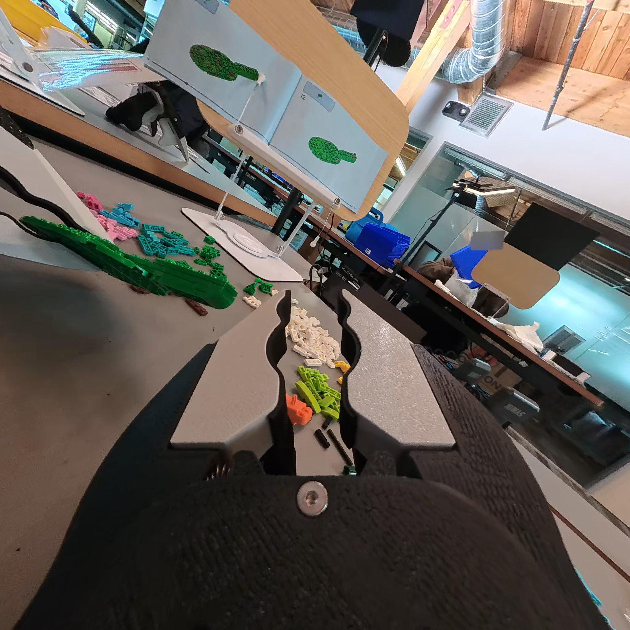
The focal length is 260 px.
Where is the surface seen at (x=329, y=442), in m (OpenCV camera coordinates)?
(0.012, 0.104, 0.216)

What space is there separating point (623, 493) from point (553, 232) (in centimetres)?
340.5

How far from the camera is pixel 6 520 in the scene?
3.65 inches

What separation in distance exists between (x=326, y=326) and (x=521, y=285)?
1417 mm

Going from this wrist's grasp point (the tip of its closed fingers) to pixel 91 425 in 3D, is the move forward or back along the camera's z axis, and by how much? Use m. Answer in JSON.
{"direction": "back", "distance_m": 0.023}

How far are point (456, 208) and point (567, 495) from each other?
3.826 meters

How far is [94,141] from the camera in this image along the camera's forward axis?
0.417m

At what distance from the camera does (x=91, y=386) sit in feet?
0.476

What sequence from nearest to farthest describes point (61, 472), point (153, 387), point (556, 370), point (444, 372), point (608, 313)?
point (444, 372) < point (61, 472) < point (153, 387) < point (556, 370) < point (608, 313)

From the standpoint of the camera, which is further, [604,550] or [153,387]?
[604,550]

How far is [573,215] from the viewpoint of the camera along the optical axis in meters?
2.982

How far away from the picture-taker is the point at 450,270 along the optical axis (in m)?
2.054

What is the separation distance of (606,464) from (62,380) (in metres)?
4.598

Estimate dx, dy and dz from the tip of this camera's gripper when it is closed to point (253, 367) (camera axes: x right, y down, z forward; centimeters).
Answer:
(-1.9, 3.0, -6.8)

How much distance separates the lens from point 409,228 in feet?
12.646

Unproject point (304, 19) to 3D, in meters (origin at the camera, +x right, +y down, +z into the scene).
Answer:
(-0.017, -0.453, 0.405)

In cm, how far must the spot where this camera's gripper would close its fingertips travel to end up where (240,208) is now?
61.5

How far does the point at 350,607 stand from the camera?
3.8 cm

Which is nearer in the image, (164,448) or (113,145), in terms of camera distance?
(164,448)

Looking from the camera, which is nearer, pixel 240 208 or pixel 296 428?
pixel 296 428

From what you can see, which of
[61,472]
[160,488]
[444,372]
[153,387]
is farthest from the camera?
[153,387]

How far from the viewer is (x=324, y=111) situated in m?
0.437

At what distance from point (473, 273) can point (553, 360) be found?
73.3cm

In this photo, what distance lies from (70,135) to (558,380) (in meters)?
1.947

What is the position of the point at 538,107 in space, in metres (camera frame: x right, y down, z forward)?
(2.523, -2.342, 2.978)

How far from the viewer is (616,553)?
35.4cm

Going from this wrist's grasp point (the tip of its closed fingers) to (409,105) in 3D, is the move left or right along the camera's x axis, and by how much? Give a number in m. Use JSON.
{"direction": "right", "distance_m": 0.908}
